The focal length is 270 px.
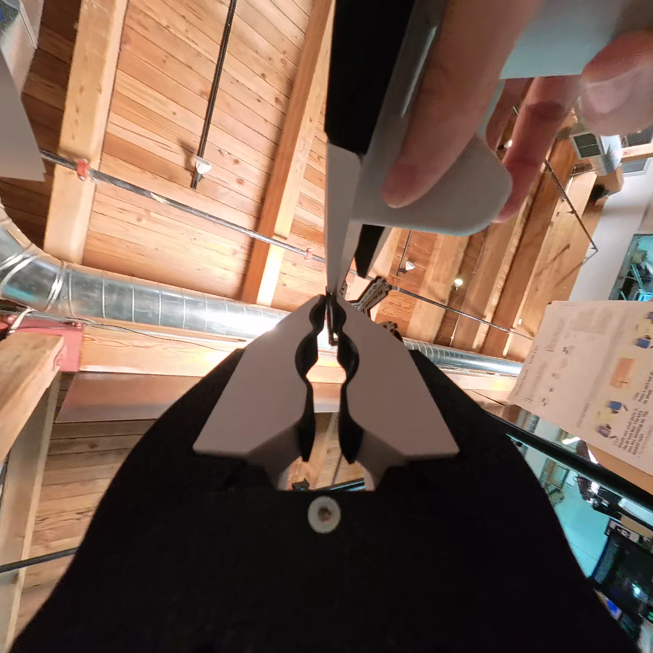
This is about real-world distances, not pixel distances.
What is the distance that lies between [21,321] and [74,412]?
64.7cm

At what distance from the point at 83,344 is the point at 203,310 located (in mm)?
669

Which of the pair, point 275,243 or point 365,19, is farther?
point 275,243

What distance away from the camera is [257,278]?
7.558ft

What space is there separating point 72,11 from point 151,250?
4.411ft

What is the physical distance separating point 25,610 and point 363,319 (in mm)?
3910

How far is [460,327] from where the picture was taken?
4669mm

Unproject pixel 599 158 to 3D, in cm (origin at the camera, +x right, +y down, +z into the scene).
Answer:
(454.6, -279.2, 455.7)

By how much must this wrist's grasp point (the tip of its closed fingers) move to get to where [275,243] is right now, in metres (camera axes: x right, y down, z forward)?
(-0.377, -0.601, 1.866)

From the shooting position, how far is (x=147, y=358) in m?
1.725

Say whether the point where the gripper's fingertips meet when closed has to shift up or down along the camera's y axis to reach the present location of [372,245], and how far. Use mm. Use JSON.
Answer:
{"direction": "up", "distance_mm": 29}

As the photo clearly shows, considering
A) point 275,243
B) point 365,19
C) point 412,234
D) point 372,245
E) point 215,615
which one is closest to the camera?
point 215,615

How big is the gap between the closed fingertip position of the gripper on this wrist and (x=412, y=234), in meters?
3.810

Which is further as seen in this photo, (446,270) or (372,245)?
(446,270)

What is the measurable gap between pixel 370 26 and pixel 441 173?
3.9cm

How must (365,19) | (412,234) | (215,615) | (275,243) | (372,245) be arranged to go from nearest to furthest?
(215,615), (365,19), (372,245), (275,243), (412,234)

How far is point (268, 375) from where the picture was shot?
8.5cm

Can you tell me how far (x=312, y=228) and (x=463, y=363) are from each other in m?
2.578

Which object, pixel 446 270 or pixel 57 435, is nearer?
pixel 57 435

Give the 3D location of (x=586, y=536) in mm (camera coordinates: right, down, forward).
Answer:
(4195, 3393, 4426)

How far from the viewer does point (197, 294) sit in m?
1.648

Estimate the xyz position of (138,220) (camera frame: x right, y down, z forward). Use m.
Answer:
(-1.363, -0.769, 1.983)

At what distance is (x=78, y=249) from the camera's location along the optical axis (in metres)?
1.632

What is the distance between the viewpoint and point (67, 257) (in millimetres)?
1546

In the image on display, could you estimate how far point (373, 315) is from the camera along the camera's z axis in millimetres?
3047

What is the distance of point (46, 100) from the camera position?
1.610 m

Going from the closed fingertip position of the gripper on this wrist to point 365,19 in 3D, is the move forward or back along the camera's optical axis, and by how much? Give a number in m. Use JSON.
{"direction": "back", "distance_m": 0.088}
